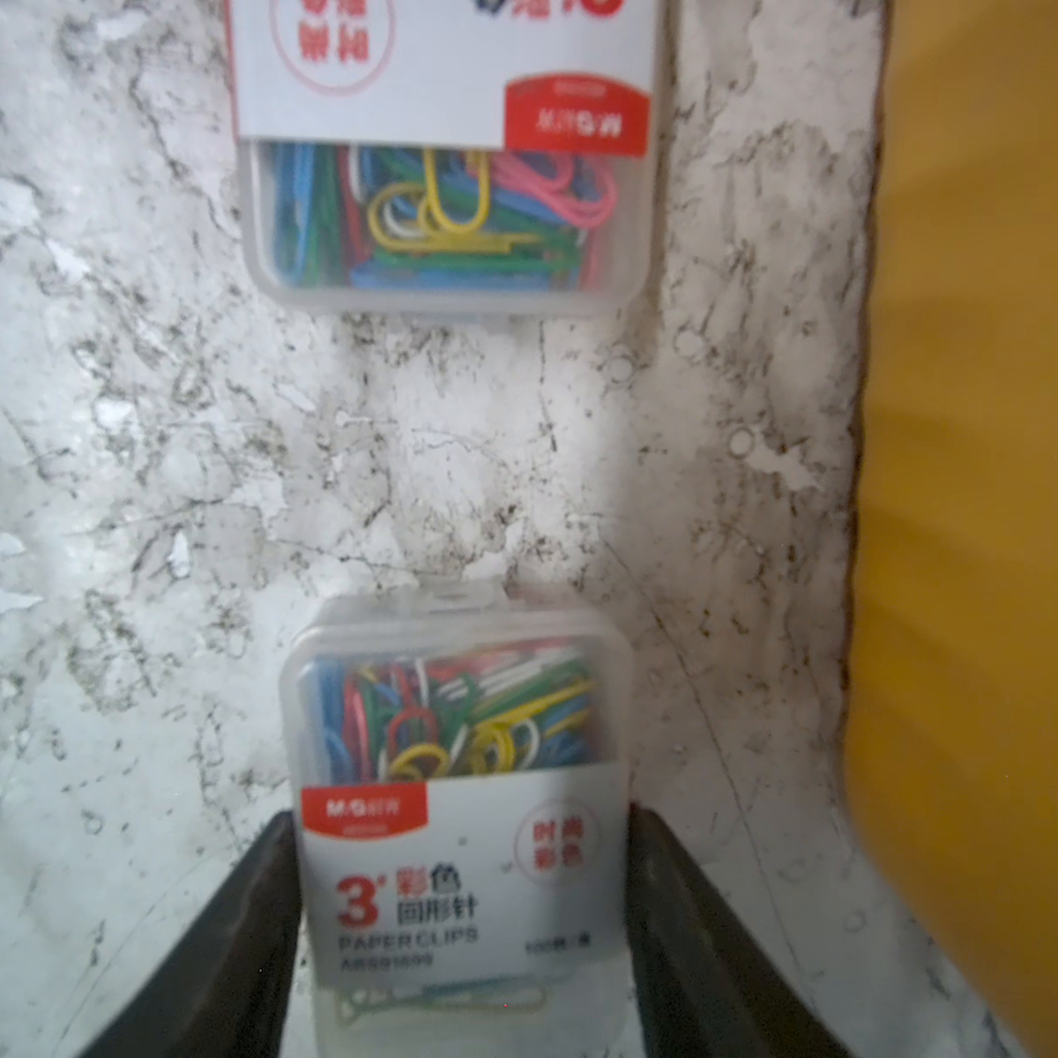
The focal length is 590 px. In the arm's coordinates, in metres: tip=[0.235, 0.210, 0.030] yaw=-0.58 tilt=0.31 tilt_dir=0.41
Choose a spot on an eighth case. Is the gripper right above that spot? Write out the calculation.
Eighth case: pixel (463, 805)
Going straight down, the gripper lands at: (470, 851)
Gap right in the image ≈ -0.003 m
Gap up in the image ≈ 0.012 m
Image right, in the arm's axes = (cos(yaw), sin(yaw)) = (cos(-0.58), sin(-0.58)) = (0.836, -0.548)
Image up, in the arm's axes = (-sin(yaw), cos(yaw)) = (0.548, 0.836)
Move = gap right * image right + gap up * image up = -0.003 * (0.836, -0.548) + 0.012 * (0.548, 0.836) = (0.004, 0.012) m
Goal = tip + move = (0.235, 0.210) + (0.004, 0.012) = (0.239, 0.222) m
Distance to move = sqrt(0.004^2 + 0.012^2) = 0.013 m
Lined up (within 0.02 m)? 0.013 < 0.02, so yes
